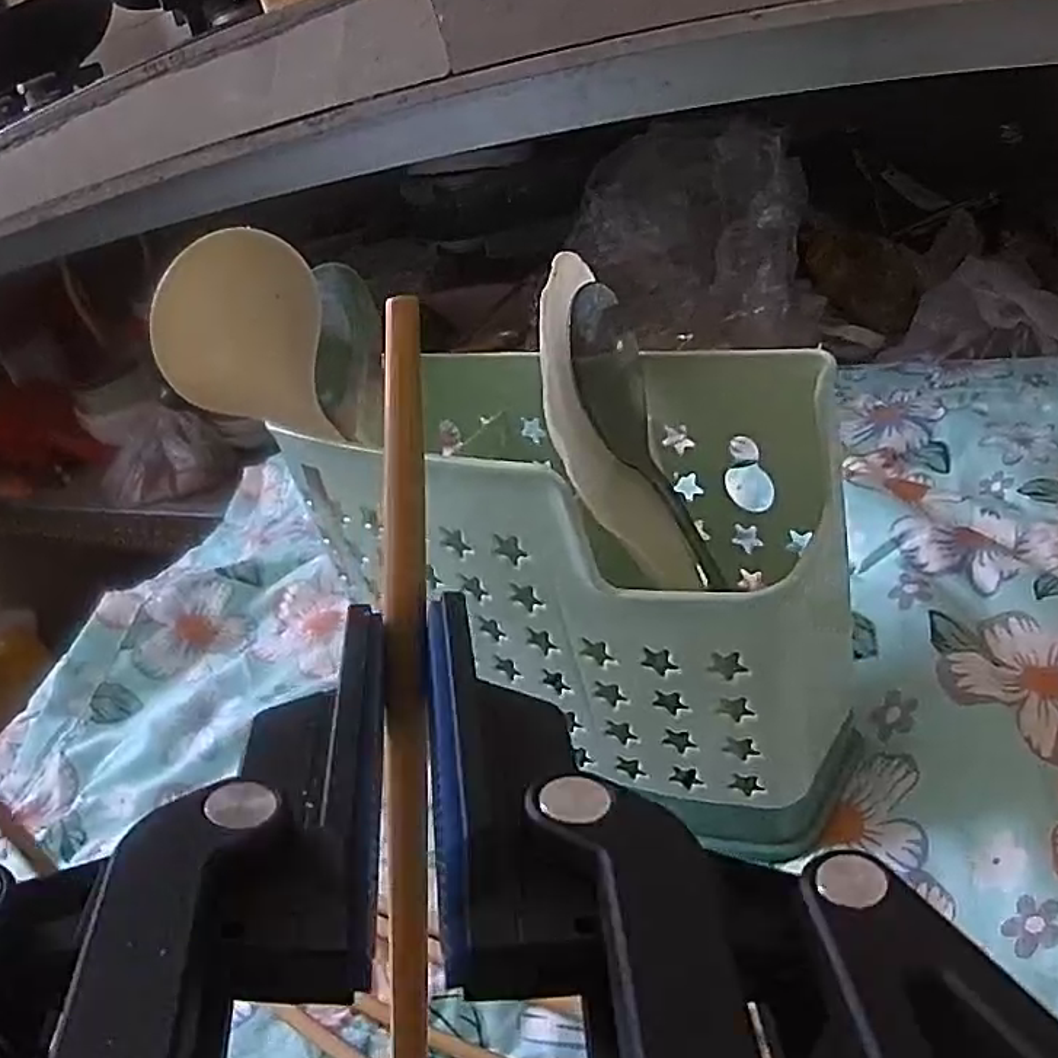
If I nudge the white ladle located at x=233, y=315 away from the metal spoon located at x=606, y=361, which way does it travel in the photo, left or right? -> Left.
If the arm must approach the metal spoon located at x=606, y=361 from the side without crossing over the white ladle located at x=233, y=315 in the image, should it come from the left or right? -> Right.
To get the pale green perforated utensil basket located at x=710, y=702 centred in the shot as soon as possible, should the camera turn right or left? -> Right.
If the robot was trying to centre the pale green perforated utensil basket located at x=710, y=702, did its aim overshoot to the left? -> Yes.
